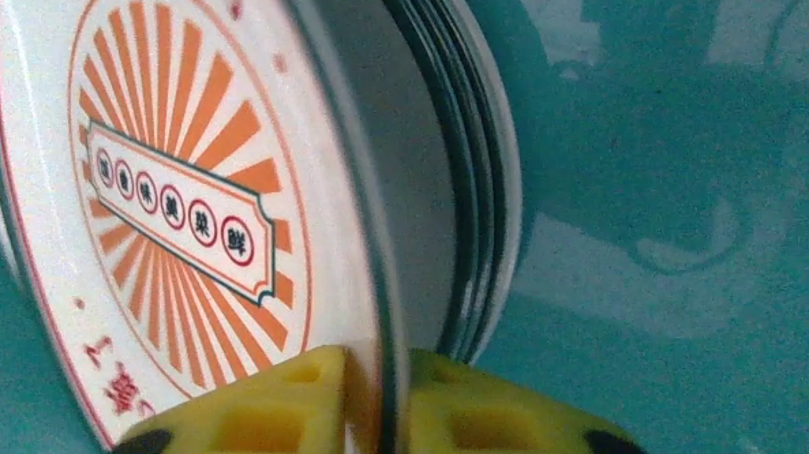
Prompt: In this view, are the fingertips located to the right of the plastic bin at x=659, y=124? (Y/N)
Response: N.

Prompt: Answer right or left: where is the plastic bin at x=659, y=124 relative to the orange sunburst plate at x=168, y=165 in the photo?
Response: Right.

Prompt: Determine whether a 5 inches forward translation of the gripper moves the fingertips beyond the point level with the orange sunburst plate at x=168, y=165. (Y/N)
Response: Y.

